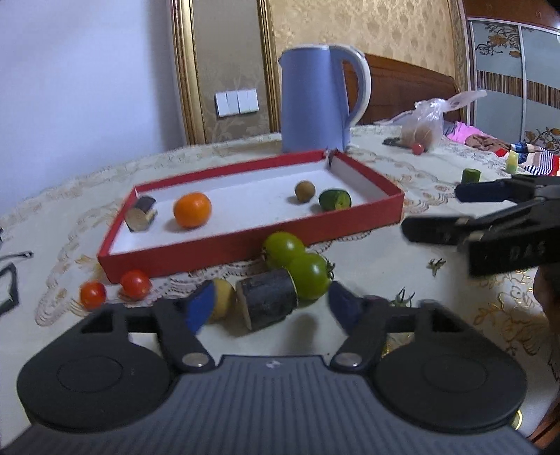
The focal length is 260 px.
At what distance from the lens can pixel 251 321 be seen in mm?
154

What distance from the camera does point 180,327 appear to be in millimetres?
76

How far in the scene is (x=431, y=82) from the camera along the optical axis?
150.8 centimetres

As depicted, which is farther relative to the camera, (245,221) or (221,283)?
(245,221)

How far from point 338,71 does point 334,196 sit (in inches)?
12.56

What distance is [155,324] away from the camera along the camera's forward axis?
8.3cm

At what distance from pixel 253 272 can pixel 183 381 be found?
0.550 ft

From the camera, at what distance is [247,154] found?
0.56 meters

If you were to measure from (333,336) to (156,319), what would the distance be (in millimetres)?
116

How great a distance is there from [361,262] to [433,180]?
0.26 meters

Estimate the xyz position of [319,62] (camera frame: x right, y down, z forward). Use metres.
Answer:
(0.090, -0.303, 0.426)

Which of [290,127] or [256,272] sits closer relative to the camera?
[256,272]

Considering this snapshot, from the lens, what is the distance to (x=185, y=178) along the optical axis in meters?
0.37

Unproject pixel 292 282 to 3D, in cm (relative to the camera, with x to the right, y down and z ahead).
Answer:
(1.3, 4.0, 16.4)

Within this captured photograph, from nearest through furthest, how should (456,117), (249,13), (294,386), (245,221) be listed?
(294,386), (245,221), (249,13), (456,117)

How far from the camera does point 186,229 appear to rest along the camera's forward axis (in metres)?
0.29

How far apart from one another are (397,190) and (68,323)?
358 millimetres

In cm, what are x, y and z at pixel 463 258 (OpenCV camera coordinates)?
(18.3, 3.5, 19.9)

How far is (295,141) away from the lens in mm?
513

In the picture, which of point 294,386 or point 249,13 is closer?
point 294,386

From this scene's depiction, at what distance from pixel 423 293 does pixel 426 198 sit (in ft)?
0.63

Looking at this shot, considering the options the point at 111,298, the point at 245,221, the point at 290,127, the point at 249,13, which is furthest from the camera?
the point at 249,13

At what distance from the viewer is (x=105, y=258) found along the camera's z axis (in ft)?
0.64
